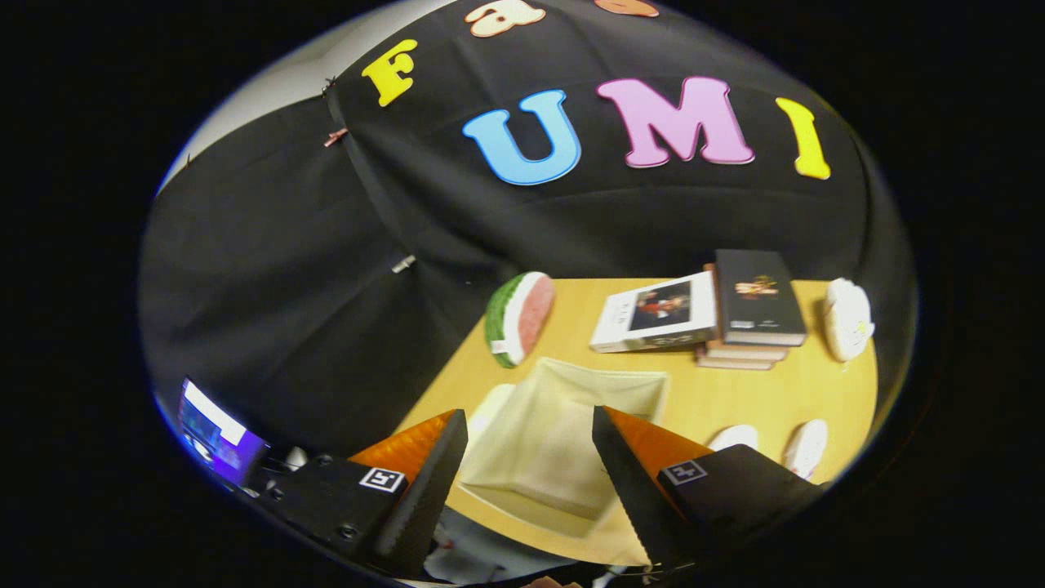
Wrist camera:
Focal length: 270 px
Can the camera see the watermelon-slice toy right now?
yes
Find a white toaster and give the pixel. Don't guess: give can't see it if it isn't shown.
can't see it
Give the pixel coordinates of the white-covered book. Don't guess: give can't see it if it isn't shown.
x=657, y=313
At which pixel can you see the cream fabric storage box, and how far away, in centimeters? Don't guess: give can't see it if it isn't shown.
x=608, y=377, 33.0cm
